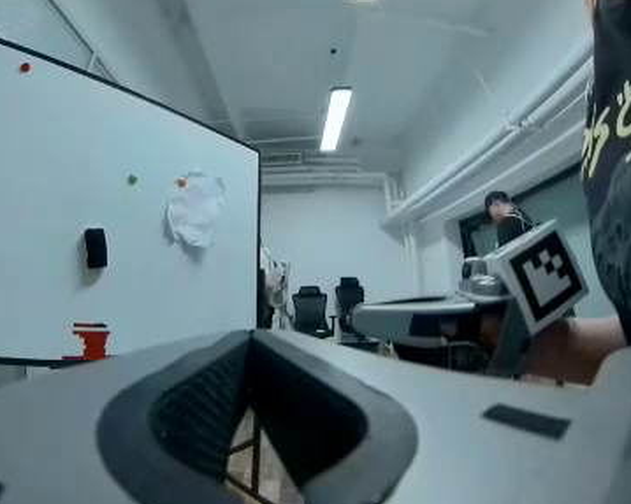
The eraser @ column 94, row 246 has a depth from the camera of 55.8 cm.
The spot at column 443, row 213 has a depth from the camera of 347.2 cm.
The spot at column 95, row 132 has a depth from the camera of 58.8 cm.
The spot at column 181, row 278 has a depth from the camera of 81.7 cm.
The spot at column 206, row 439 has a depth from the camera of 8.0 cm.
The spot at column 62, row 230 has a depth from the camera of 51.3 cm.
